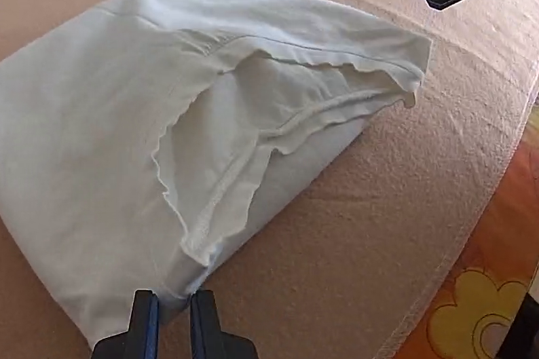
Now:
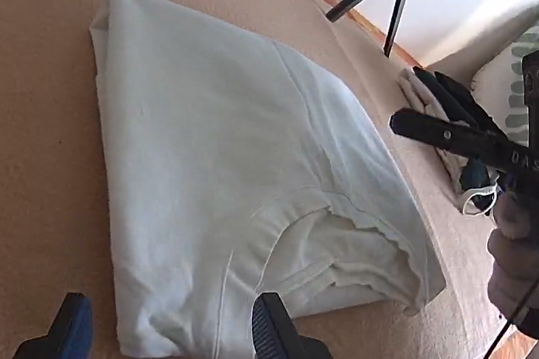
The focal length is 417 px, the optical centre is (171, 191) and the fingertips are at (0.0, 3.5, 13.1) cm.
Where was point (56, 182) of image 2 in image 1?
out of view
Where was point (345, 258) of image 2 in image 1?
[279, 122]
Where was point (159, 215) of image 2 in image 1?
[60, 229]
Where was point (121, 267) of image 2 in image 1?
[60, 298]
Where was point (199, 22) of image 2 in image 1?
[22, 56]
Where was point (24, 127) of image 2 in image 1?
out of view
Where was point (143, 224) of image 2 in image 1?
[50, 249]
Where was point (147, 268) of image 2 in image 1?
[72, 278]
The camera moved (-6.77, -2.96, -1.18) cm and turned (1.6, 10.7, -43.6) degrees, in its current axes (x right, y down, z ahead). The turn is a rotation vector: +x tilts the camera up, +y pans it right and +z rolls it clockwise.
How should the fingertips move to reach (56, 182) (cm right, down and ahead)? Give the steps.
Match in image 1: out of view, so can't triangulate
Estimated depth ≈ 17.2 cm
Right of the camera ≈ -4.9 cm
Down from the camera ≈ -0.4 cm
From the fingertips = (right, down, depth) − fingertips = (-4.9, -0.4, 17.2) − (0.0, 3.5, 13.1) = (-4.9, -3.9, 4.1) cm
Between the fingers? no
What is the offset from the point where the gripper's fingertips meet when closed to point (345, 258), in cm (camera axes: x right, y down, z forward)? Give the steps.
Match in image 1: (279, 122)
Lens distortion: large, but it has little effect on this depth
Without the rotation = (279, 122) rotated by (-1.6, -10.7, 43.6) degrees = (218, 197)
Disparity in x = 218 − 345 = -127 px
Pixels from centre = 218 − 171 = 47 px
Depth = (focal length × move right − pixels from centre × move ahead) ÷ disparity = (417 × (-6.77) − 47 × (-1.18)) ÷ (-127) = (-2823.09 − (-55.46)) ÷ (-127) = -2767.63 ÷ (-127) = 21.8 cm
Right of the camera ≈ 9.8 cm
Down from the camera ≈ 3.8 cm
From the fingertips = (right, down, depth) − fingertips = (9.8, 3.8, 21.8) − (0.0, 3.5, 13.1) = (9.8, 0.3, 8.7) cm
Between the fingers? no
